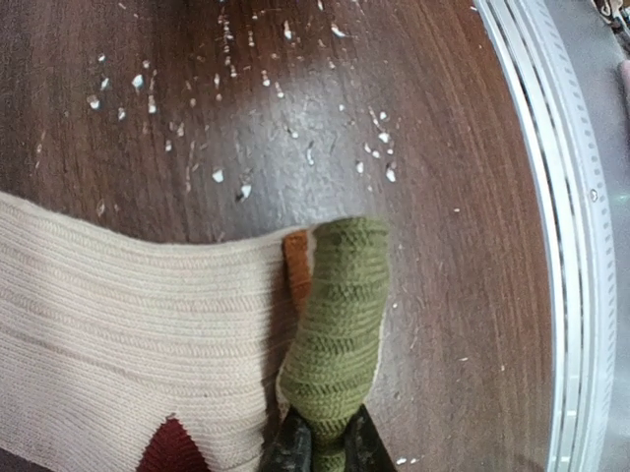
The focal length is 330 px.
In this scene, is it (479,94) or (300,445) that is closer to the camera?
(300,445)

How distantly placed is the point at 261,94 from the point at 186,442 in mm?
108

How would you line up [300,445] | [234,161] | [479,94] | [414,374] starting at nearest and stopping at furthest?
[300,445]
[234,161]
[414,374]
[479,94]

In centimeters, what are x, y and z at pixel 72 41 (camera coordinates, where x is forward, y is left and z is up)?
(7.1, 8.1, 6.6)

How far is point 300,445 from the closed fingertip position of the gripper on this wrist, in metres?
0.03

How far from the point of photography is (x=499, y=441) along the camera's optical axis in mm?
144

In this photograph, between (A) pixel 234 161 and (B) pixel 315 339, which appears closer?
(B) pixel 315 339

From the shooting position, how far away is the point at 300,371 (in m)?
0.07

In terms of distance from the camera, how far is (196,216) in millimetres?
89

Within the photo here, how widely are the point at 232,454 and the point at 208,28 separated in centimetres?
13.6

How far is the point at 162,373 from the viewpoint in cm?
7.8

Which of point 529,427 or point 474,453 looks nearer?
point 474,453

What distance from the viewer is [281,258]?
9.5 centimetres

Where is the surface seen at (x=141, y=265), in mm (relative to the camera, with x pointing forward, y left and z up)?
(80, 49, -5)

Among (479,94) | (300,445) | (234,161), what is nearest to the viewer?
(300,445)

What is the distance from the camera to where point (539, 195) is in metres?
0.16

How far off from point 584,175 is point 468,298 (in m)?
0.16

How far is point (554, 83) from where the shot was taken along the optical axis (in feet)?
0.60

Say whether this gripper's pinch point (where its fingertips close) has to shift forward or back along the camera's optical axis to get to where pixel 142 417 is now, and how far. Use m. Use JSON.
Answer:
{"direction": "back", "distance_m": 0.020}

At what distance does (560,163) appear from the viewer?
177 mm

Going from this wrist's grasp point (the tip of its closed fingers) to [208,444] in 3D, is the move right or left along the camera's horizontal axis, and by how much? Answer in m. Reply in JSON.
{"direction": "left", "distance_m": 0.034}

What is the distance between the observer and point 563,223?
174 millimetres

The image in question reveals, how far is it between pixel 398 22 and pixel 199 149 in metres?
0.11

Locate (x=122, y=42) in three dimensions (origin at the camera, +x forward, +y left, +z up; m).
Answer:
(0.079, 0.064, 0.065)

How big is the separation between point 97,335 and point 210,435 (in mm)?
41

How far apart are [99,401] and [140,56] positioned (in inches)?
4.04

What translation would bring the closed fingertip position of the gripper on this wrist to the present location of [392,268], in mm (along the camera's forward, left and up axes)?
(23, -23, 45)
